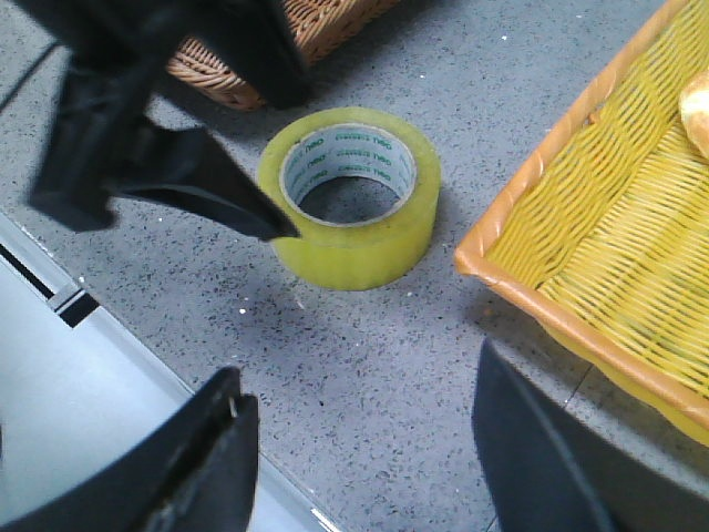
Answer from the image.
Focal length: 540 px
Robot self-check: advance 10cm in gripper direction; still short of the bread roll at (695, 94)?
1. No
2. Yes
2. Yes
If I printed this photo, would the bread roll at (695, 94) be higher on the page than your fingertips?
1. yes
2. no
1. yes
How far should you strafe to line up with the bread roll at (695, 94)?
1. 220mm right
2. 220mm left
1. 220mm right
